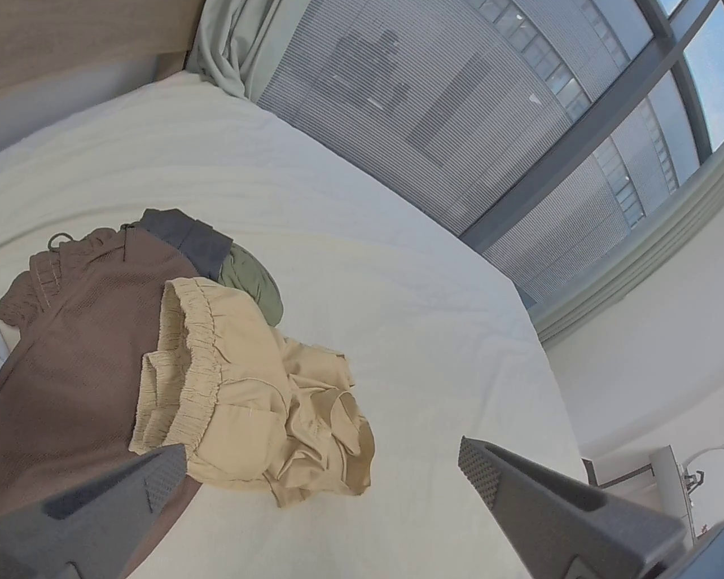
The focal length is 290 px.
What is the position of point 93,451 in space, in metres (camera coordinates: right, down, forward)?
(-0.233, 0.145, 0.170)

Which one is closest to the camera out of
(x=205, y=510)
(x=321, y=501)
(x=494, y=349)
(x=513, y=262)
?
(x=205, y=510)

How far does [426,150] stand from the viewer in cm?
132.6

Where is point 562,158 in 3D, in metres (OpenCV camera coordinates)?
(1.005, -0.640, 1.256)

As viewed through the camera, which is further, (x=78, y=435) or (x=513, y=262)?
(x=513, y=262)

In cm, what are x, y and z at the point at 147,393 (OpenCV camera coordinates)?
(-20.3, 9.9, 22.3)

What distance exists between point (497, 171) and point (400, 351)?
4.156 ft

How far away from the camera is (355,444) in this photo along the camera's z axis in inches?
14.44

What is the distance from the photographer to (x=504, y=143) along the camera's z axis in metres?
1.307

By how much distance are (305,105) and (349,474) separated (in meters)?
1.317

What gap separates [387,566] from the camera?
0.985ft

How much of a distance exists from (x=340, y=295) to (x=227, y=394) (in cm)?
36.8

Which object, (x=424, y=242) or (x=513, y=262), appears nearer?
(x=424, y=242)

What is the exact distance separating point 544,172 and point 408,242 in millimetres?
960

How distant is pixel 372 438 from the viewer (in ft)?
1.214

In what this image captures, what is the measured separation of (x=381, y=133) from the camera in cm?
125.5

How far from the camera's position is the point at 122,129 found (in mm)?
443

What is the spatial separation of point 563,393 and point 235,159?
236.1 cm

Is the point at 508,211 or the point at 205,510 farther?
the point at 508,211

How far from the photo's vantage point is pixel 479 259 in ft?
4.889

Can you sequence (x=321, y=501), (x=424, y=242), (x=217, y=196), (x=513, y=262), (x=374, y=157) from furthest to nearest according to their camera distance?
1. (x=513, y=262)
2. (x=374, y=157)
3. (x=424, y=242)
4. (x=217, y=196)
5. (x=321, y=501)

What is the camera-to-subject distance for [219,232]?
42.4 centimetres

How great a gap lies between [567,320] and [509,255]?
2.255 ft
